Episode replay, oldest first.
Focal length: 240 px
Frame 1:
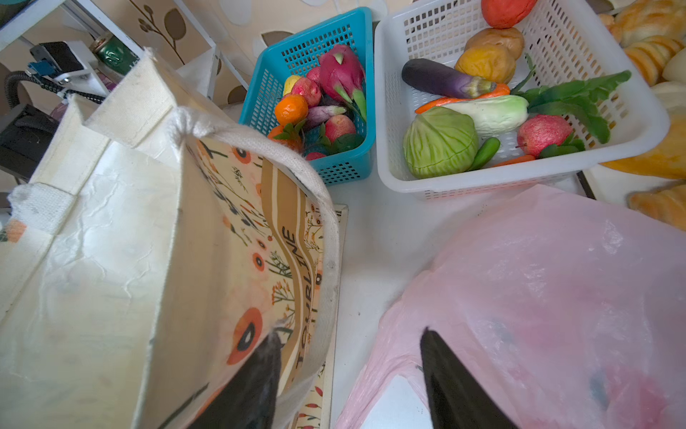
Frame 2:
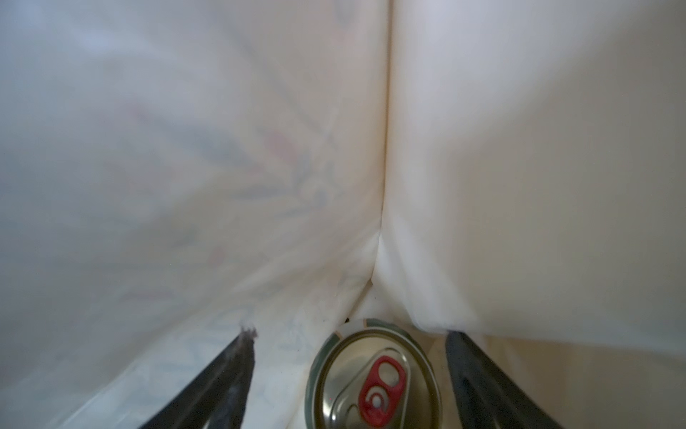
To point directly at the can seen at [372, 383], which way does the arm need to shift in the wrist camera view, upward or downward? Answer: down
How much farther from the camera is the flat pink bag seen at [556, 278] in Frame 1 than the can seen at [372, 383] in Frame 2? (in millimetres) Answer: 121
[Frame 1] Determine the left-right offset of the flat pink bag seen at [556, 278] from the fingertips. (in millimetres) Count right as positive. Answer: 194
